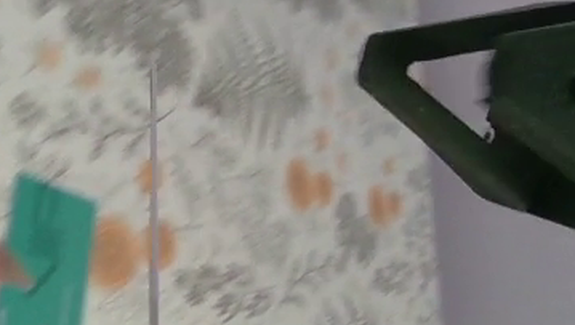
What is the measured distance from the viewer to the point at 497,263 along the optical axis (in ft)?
2.722

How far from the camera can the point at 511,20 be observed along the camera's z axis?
0.724 ft

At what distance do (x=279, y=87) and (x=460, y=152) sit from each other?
1.042 feet

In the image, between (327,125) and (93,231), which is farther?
(327,125)

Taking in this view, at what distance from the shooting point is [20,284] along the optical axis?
295mm

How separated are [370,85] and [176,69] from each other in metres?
0.233

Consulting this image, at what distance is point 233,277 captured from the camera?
1.460 ft

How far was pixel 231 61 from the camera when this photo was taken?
0.477m

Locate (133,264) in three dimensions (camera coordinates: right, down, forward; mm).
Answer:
(-83, 55, 364)

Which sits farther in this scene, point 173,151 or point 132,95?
point 173,151

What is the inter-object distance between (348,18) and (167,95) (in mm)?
294

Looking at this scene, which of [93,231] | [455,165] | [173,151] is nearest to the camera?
[455,165]

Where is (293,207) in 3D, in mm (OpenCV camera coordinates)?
(3, 34, 527)

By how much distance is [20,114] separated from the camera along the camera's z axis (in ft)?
1.011

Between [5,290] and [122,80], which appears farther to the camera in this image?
[122,80]

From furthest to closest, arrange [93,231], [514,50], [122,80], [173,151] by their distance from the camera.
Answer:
[173,151] → [122,80] → [93,231] → [514,50]

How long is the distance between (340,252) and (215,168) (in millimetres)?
181

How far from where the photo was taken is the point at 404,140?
2.439 feet

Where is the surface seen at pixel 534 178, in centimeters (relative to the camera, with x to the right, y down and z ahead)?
(7.3, 0.5, 23.1)

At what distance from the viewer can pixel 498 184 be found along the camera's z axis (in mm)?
229

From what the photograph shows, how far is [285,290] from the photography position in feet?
1.647

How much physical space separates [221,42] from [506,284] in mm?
501

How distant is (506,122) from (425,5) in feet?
2.523
